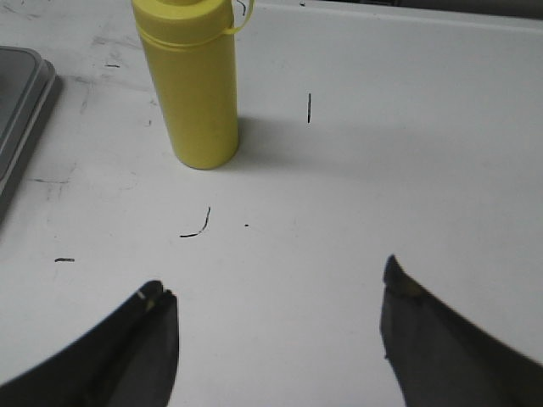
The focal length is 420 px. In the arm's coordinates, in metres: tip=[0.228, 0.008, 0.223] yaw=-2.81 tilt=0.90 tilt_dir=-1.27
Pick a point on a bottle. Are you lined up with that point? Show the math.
Bottle: at (185, 34)
Spot straight below the gripper: (268, 392)
Error right in the image ≈ -0.050 m
Error up in the image ≈ 0.177 m
Image right, in the arm's axes = (cos(yaw), sin(yaw)) = (cos(-2.81), sin(-2.81)) = (-0.946, -0.326)
Image up, in the arm's axes = (-sin(yaw), cos(yaw)) = (0.326, -0.946)
Move = error right × image right + error up × image up = -0.050 × (-0.946, -0.326) + 0.177 × (0.326, -0.946) = (0.105, -0.151) m
Goal = tip + move = (0.228, 0.008) + (0.105, -0.151) = (0.333, -0.143) m
Length of the move = √(0.105² + (-0.151)²) = 0.184 m
Lined up (within 0.02 m)? 0.184 ≥ 0.02, so no
